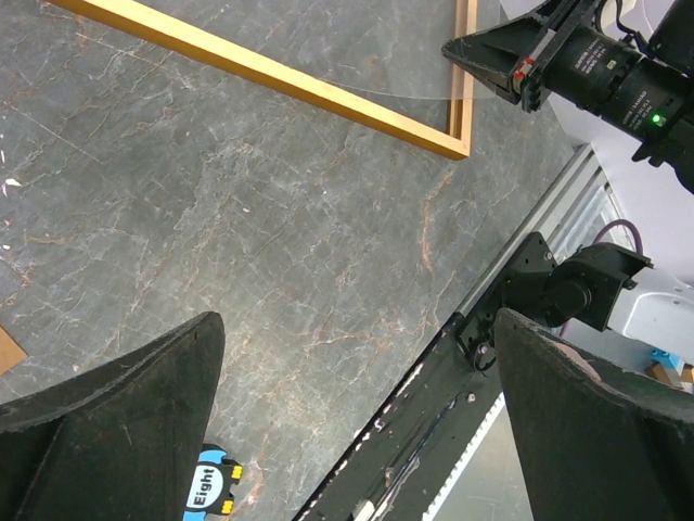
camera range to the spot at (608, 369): 92 mm
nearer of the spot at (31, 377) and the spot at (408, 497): the spot at (31, 377)
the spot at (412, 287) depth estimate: 488 mm
